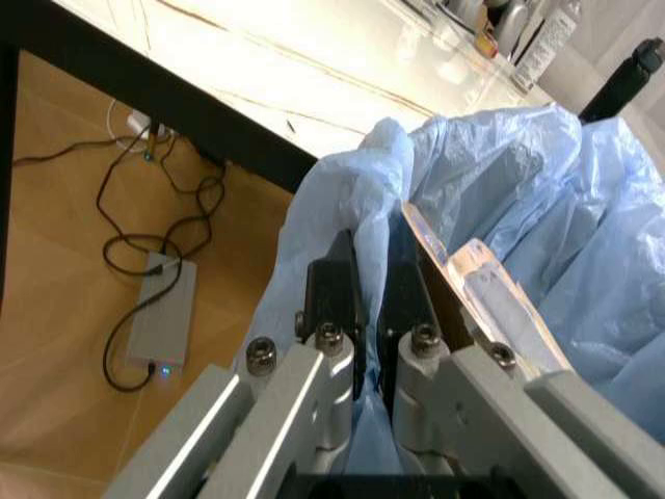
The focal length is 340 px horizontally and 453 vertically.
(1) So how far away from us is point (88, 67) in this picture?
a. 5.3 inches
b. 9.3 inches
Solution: b.
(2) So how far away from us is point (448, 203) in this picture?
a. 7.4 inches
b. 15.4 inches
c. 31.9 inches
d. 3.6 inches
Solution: a.
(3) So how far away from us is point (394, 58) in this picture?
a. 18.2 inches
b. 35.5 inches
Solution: a.
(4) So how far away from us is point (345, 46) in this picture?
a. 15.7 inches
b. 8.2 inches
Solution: a.
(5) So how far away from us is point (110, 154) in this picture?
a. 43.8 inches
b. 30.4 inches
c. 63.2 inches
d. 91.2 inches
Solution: a.
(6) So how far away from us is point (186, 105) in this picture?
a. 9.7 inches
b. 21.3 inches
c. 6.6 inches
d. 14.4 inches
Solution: a.
